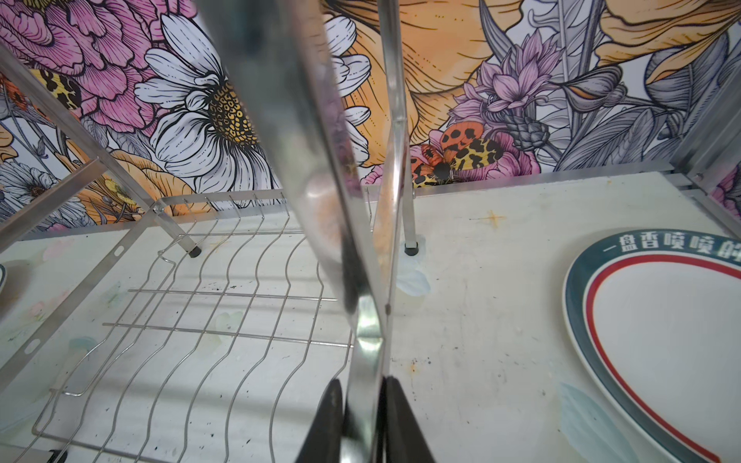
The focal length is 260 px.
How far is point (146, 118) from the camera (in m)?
0.35
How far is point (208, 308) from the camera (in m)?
0.31
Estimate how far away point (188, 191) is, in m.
0.44
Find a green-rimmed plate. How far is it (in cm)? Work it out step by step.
Location: (652, 288)
Edge pixels: (652, 229), (652, 441)
Size in the image = 441 − 229 = 212 px
True size ≈ 17.8 cm
Distance from the camera = focal length × true size / size in the image = 260 × 17.8 / 212 = 21.8 cm
